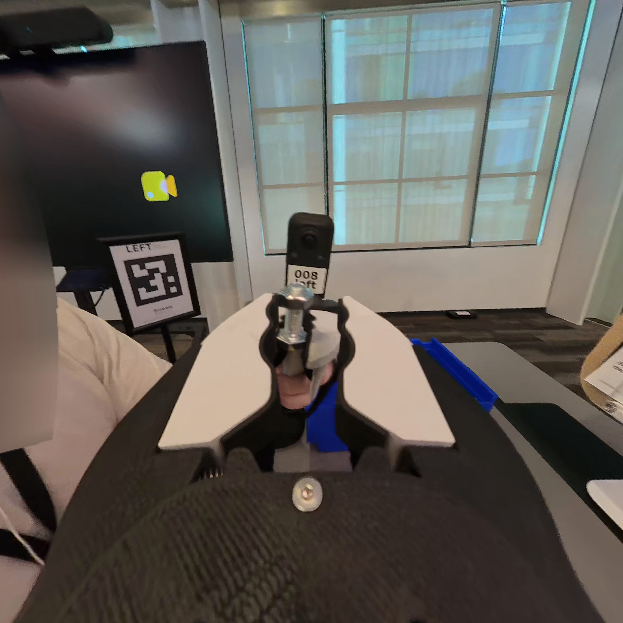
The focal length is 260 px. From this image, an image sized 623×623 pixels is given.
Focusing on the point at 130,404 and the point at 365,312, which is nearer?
the point at 365,312

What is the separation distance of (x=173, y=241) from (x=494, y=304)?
129.56 inches

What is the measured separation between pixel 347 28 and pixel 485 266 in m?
2.609

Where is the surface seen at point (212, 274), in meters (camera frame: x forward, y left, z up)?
(2.688, 1.011, 0.380)

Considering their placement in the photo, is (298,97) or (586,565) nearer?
(586,565)

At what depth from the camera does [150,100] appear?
1222 millimetres

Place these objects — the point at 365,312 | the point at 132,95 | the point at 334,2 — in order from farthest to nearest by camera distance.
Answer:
the point at 334,2 → the point at 132,95 → the point at 365,312

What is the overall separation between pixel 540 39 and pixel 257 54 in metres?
2.508

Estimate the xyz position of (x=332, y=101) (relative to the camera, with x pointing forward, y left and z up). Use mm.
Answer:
(2505, -200, 2017)

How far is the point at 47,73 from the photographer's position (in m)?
1.200

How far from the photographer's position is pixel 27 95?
1230 millimetres

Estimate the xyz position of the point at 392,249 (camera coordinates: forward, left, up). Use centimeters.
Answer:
(290.1, -89.4, 69.1)

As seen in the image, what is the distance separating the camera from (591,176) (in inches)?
95.95

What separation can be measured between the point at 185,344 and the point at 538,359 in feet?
10.028

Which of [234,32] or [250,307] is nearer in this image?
[250,307]

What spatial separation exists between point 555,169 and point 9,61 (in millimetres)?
4030

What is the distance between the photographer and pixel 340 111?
2528 millimetres

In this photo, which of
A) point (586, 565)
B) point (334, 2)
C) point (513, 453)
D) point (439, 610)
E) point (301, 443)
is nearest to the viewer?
point (439, 610)

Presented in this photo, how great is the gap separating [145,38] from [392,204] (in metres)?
2.690

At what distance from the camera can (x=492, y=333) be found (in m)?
2.533

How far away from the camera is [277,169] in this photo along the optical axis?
8.913 ft

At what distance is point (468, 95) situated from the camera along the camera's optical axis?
2442 millimetres

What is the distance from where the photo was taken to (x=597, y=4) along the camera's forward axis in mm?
2153
